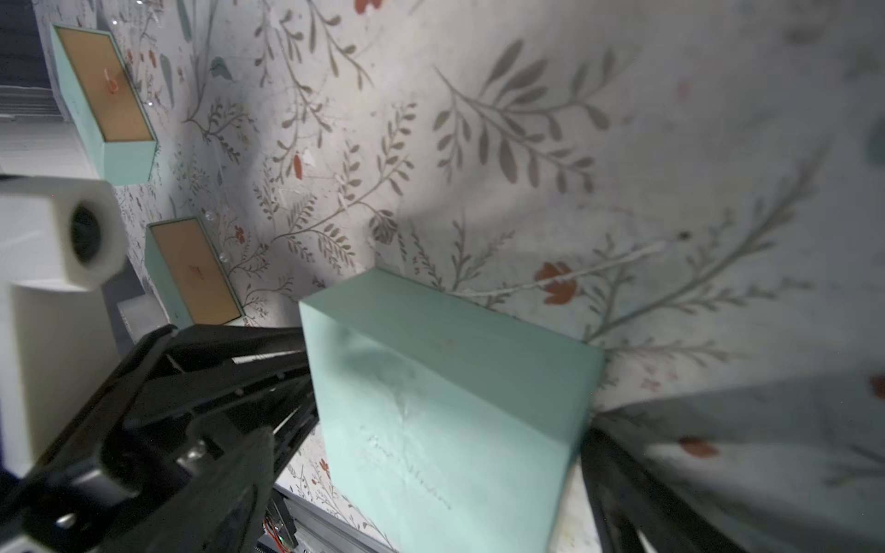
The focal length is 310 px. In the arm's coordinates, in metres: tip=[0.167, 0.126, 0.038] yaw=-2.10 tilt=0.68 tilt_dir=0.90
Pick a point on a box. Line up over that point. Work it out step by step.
Box: at (118, 137)
Where the gripper would land: (431, 448)
Gap right in the image ≈ -0.334 m
Gap up in the image ≈ 0.082 m
Image right, in the arm's axes = (cos(yaw), sin(yaw)) = (cos(-2.10), sin(-2.10)) = (-0.505, -0.863)
Image up, in the arm's axes = (-sin(yaw), cos(yaw)) = (0.863, -0.505)
Move = gap right × image right + gap up × image up = -0.334 × (-0.505, -0.863) + 0.082 × (0.863, -0.505) = (0.239, 0.247) m
Goal = tip + move = (0.167, 0.126) + (0.239, 0.247) = (0.406, 0.373) m
Length of the move = √(0.239² + 0.247²) = 0.344 m
Lined up before moving (within 0.02 m)? 0.344 ≥ 0.02, so no
